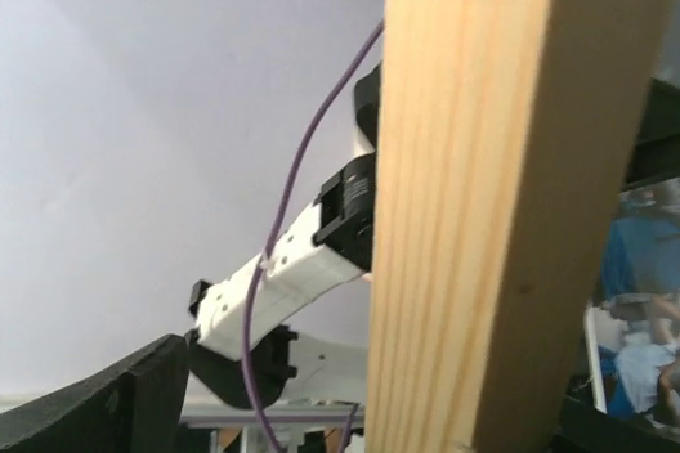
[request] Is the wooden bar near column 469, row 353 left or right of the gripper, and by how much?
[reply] Right: 2.2 cm.
